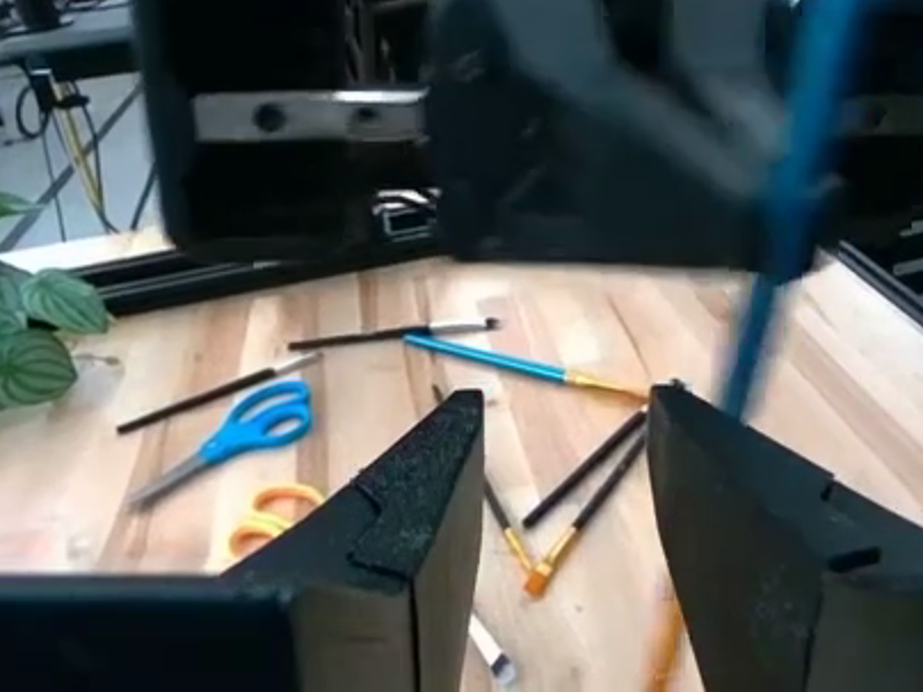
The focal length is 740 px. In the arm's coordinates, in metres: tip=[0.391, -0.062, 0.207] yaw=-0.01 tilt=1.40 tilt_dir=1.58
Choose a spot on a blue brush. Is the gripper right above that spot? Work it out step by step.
Blue brush: at (823, 42)
Spot straight below the gripper: below the image
Error right in the image ≈ 0.030 m
Error up in the image ≈ -0.007 m (as if seen from straight overhead; perspective puts the point's pixel above the landing spot)
Image right, in the arm's axes = (cos(yaw), sin(yaw)) = (cos(-0.01), sin(-0.01)) = (1.000, -0.010)
Image up, in the arm's axes = (-sin(yaw), cos(yaw)) = (0.010, 1.000)
Move = error right · image right + error up · image up = 0.030 · (1.000, -0.010) + (-0.007) · (0.010, 1.000) = (0.030, -0.007) m
Target = tip + move = (0.391, -0.062) + (0.030, -0.007) = (0.421, -0.069) m
Length of the move = √(0.030² + (-0.007)²) = 0.031 m
Lined up (within 0.02 m)? 0.031 ≥ 0.02, so no
